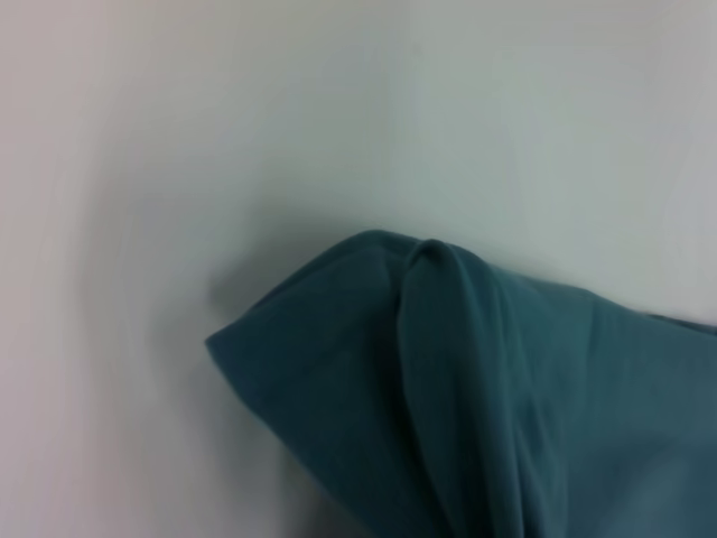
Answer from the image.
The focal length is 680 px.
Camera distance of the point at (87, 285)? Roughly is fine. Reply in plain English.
The distance between the lens and the point at (87, 285) is 18 cm.
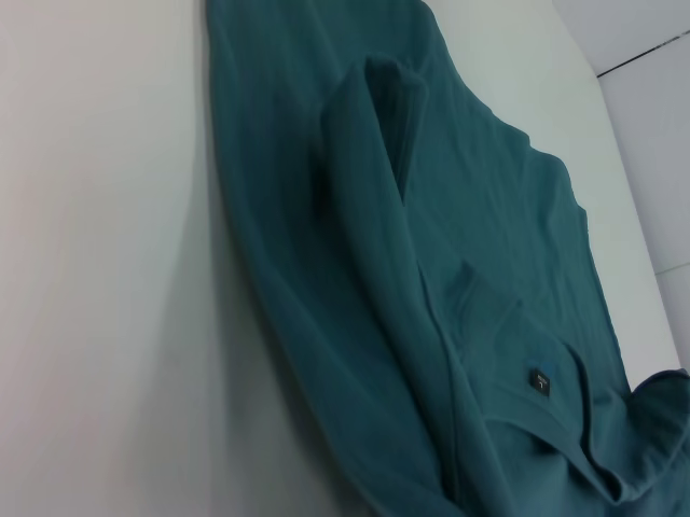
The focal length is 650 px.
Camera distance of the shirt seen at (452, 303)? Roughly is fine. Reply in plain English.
The distance between the lens and the shirt seen at (452, 303) is 36 cm.
